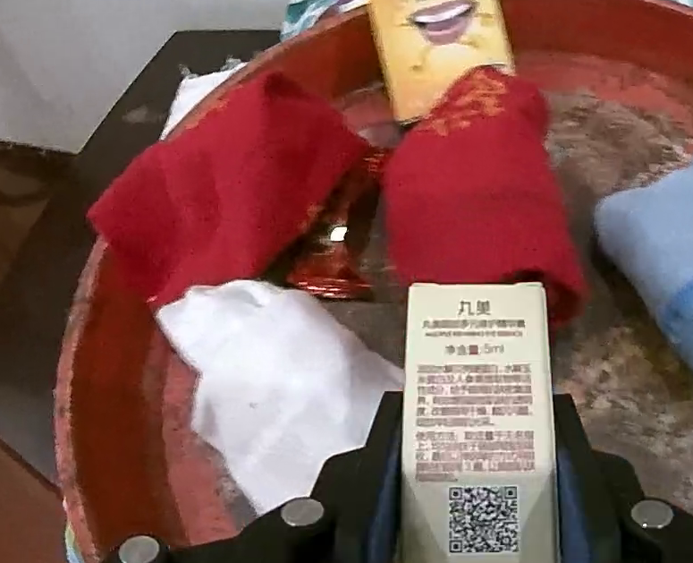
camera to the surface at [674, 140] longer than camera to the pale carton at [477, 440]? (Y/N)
Y

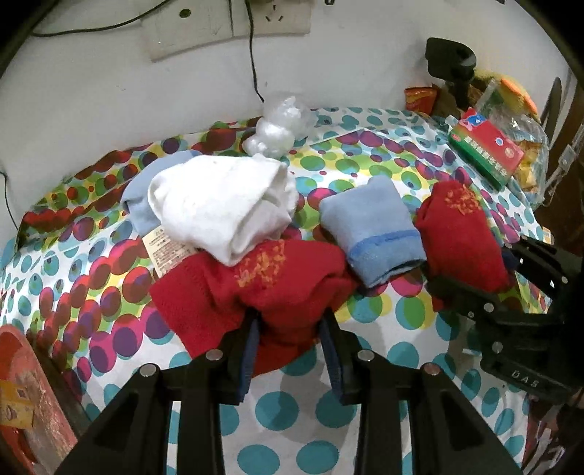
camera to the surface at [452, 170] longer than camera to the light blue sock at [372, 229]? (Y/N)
Y

